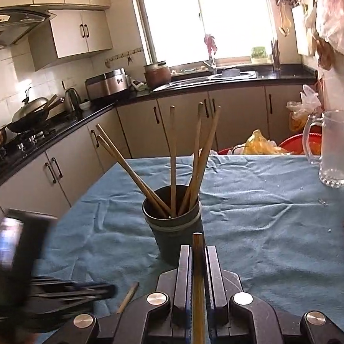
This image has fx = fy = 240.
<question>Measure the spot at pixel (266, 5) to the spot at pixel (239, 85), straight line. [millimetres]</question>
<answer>Around 880 millimetres.</answer>
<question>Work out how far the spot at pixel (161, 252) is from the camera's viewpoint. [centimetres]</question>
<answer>Around 35.3 centimetres.</answer>
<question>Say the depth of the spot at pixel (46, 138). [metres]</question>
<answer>Around 1.269 metres.</answer>
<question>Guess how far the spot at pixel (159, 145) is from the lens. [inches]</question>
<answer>Around 71.0 inches.</answer>
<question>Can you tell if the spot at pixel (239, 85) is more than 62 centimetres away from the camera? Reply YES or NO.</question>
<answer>YES.</answer>
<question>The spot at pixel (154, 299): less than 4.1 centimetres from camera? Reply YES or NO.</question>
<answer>NO.</answer>
